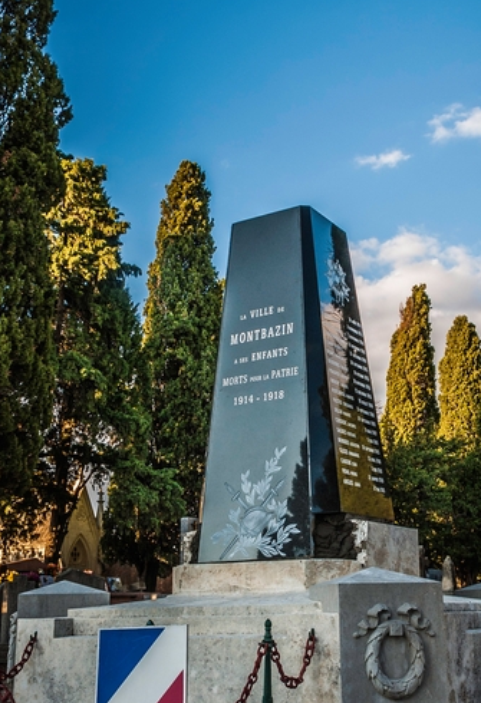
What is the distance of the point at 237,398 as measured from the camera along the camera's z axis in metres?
7.58

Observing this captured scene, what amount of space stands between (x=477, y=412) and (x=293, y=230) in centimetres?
2672

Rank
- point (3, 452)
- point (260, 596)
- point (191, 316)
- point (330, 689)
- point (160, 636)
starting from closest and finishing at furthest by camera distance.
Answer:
1. point (160, 636)
2. point (330, 689)
3. point (260, 596)
4. point (3, 452)
5. point (191, 316)

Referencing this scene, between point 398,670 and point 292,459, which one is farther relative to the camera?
point 292,459

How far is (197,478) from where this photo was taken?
23.6 meters

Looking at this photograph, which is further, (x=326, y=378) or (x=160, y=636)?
(x=326, y=378)

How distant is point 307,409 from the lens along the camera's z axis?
23.1ft

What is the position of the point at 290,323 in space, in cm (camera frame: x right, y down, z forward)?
(44, -24, 748)

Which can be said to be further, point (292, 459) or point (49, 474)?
point (49, 474)

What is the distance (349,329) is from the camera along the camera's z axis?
790 centimetres

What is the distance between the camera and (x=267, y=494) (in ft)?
23.1

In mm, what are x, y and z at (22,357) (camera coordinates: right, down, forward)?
(-3436, 113, 13982)

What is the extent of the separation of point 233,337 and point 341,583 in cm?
318

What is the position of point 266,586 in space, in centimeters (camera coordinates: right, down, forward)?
(20, 184, 673)

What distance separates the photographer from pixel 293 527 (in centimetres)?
681

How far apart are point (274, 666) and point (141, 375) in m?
17.2

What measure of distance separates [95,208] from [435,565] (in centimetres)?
1667

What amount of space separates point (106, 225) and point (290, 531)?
1777cm

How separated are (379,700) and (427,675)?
1.07ft

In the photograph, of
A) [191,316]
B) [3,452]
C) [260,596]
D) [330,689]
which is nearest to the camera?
[330,689]

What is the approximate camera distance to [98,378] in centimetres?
2077

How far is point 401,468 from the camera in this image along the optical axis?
23.4 m

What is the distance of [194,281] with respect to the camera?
25.3 meters
